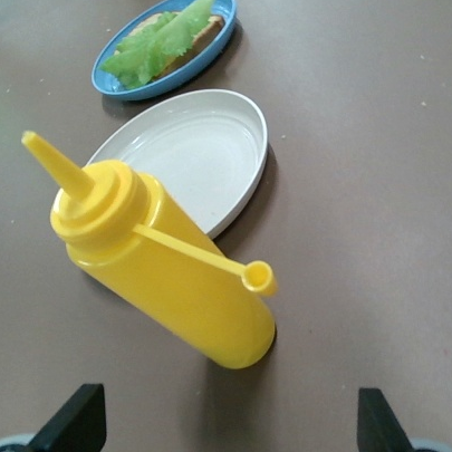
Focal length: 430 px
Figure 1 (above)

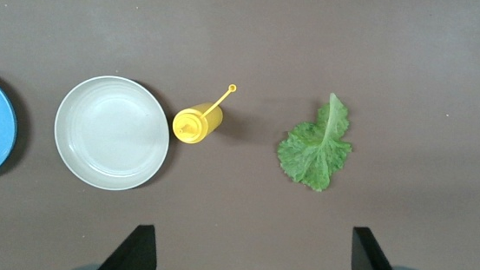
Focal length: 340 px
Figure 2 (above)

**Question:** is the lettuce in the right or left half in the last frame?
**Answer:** right

